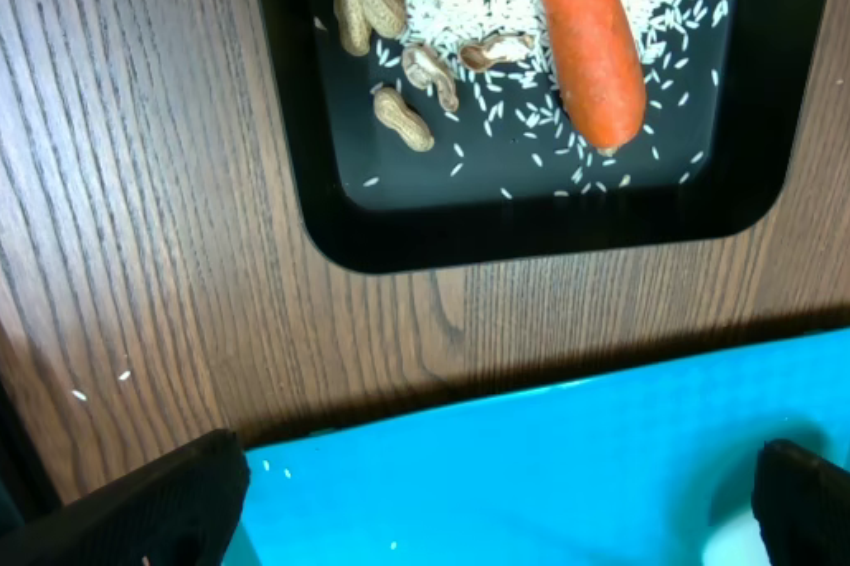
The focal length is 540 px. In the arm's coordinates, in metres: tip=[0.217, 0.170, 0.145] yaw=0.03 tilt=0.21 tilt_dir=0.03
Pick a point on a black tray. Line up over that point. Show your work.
Black tray: pixel (439, 221)
Spot straight below the gripper: (426, 196)
Error right in the picture ≈ 0.006 m
Error up in the picture ≈ -0.009 m
Picture right, in the arm's axes = (cos(yaw), sin(yaw)) = (cos(0.03), sin(0.03)) = (1.000, 0.030)
Picture up, in the arm's axes = (-sin(yaw), cos(yaw)) = (-0.030, 1.000)
Move = error right × picture right + error up × picture up = 0.006 × (1.000, 0.030) + (-0.009) × (-0.030, 1.000) = (0.006, -0.009) m
Goal = tip + move = (0.217, 0.170) + (0.006, -0.009) = (0.223, 0.161) m
Length of the move = √(0.006² + (-0.009)²) = 0.011 m
Lined up to begin with (within 0.02 m)? 0.011 < 0.02, so yes
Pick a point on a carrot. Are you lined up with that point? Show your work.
Carrot: pixel (593, 43)
Spot straight below the gripper: (426, 196)
Error right in the picture ≈ 0.059 m
Error up in the picture ≈ 0.062 m
Picture right, in the arm's axes = (cos(yaw), sin(yaw)) = (cos(0.03), sin(0.03)) = (1.000, 0.030)
Picture up, in the arm's axes = (-sin(yaw), cos(yaw)) = (-0.030, 1.000)
Move = error right × picture right + error up × picture up = 0.059 × (1.000, 0.030) + 0.062 × (-0.030, 1.000) = (0.057, 0.064) m
Goal = tip + move = (0.217, 0.170) + (0.057, 0.064) = (0.274, 0.234) m
Length of the move = √(0.057² + 0.064²) = 0.086 m
Lined up (within 0.02 m)? 0.086 ≥ 0.02, so no
